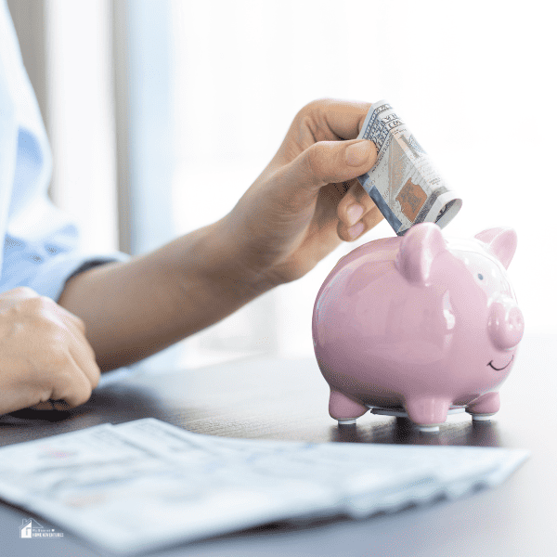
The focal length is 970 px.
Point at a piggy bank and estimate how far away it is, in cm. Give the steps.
Position in the image: (419, 327)
Opposite edges: (328, 381), (513, 254)
Apparent size = √((513 - 328)² + (381 - 254)²) = 224 px
Actual size ≈ 12.5 cm
Depth = focal length · actual size / apparent size = 970 · 12.5 / 224 = 54.1 cm
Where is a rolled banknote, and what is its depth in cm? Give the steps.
Position in the image: (404, 174)
Opposite edges: (369, 109), (442, 227)
Apparent size = √((442 - 369)² + (227 - 109)²) = 139 px
Actual size ≈ 8.4 cm
Depth = focal length · actual size / apparent size = 970 · 8.4 / 139 = 58.6 cm
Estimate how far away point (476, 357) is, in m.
0.54
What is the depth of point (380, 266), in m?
0.55
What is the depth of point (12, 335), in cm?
62.5
